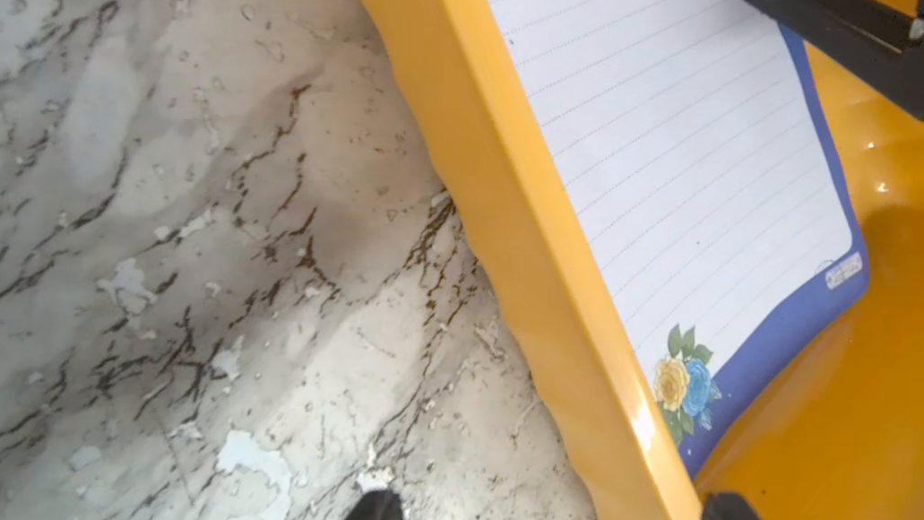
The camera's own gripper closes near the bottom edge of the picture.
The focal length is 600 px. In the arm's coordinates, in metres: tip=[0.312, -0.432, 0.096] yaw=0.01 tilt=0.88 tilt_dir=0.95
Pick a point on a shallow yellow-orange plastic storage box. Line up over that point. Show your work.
Shallow yellow-orange plastic storage box: pixel (870, 448)
Spot straight below the gripper: (377, 433)
Error right in the picture ≈ 0.161 m
Error up in the picture ≈ -0.016 m
Picture right, in the arm's axes = (cos(yaw), sin(yaw)) = (cos(0.01), sin(0.01)) = (1.000, 0.010)
Picture up, in the arm's axes = (-sin(yaw), cos(yaw)) = (-0.010, 1.000)
Move = error right × picture right + error up × picture up = 0.161 × (1.000, 0.010) + (-0.016) × (-0.010, 1.000) = (0.161, -0.014) m
New position = tip + move = (0.312, -0.432) + (0.161, -0.014) = (0.473, -0.446) m
Distance to move = √(0.161² + (-0.014)²) = 0.162 m
Already lined up (within 0.02 m)? 0.162 ≥ 0.02, so no
